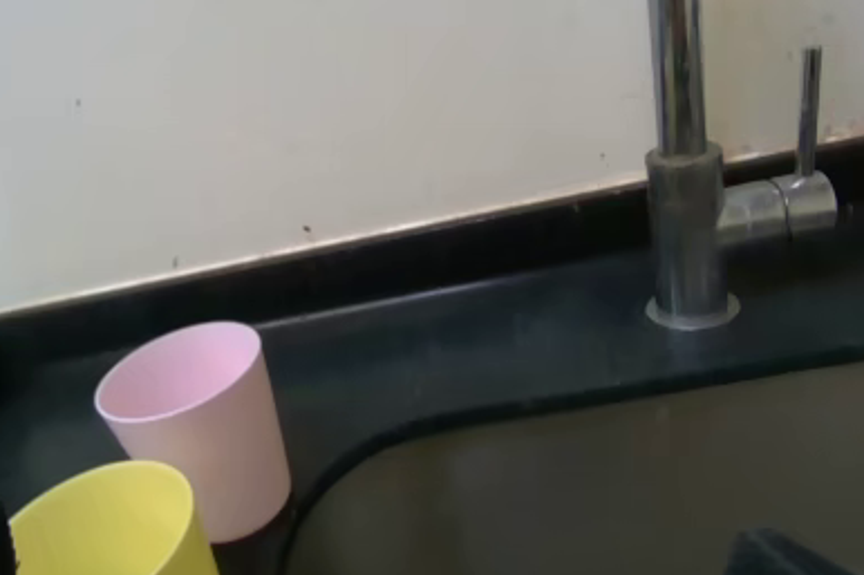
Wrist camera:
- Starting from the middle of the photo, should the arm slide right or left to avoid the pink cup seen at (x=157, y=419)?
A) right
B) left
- A)
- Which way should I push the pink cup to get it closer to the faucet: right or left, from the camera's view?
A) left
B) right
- B)
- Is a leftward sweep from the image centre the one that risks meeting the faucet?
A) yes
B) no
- B)
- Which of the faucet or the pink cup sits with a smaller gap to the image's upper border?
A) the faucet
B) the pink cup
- A)
